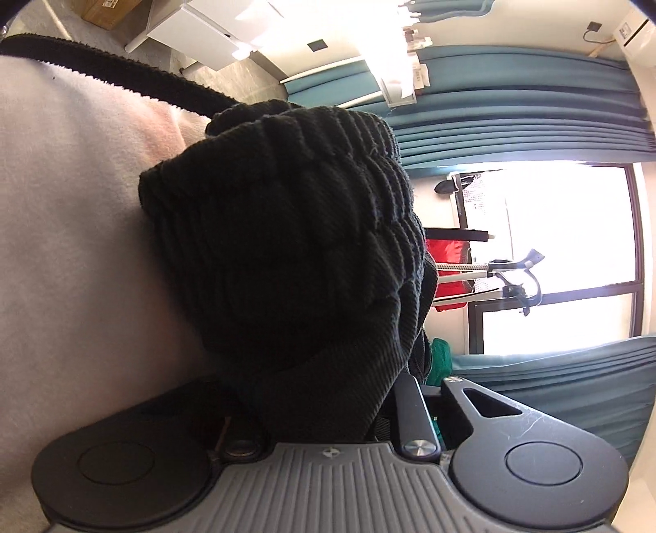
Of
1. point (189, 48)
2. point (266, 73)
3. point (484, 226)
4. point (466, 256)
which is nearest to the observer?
point (189, 48)

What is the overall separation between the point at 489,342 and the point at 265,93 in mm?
2104

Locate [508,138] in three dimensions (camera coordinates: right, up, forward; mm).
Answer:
(1018, 850, 1399)

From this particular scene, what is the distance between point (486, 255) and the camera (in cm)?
181.7

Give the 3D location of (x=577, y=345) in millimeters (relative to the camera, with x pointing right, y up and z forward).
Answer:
(1580, -384, 1467)

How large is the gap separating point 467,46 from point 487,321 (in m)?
1.80

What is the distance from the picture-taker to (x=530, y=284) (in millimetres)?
1048

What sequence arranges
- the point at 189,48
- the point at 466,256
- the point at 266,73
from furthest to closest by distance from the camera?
1. the point at 266,73
2. the point at 466,256
3. the point at 189,48

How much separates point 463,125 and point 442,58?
0.49 metres

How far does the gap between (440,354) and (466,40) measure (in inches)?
75.29

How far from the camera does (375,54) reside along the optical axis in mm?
999

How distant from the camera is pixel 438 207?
1.72m

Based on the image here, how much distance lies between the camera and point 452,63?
1398 millimetres

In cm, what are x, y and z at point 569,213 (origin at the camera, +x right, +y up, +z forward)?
(160.3, 48.8, 156.5)

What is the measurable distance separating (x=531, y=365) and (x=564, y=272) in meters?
0.67

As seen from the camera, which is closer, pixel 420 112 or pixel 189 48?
pixel 189 48

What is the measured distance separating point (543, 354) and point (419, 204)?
47.79 inches

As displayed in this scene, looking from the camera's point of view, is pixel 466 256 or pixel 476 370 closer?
pixel 466 256

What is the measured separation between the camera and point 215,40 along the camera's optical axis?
73.0 centimetres

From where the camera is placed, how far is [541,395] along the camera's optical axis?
1560 millimetres

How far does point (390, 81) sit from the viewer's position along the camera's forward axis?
1.24m

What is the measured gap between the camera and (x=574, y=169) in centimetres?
149.0

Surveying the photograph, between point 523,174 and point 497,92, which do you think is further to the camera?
point 523,174
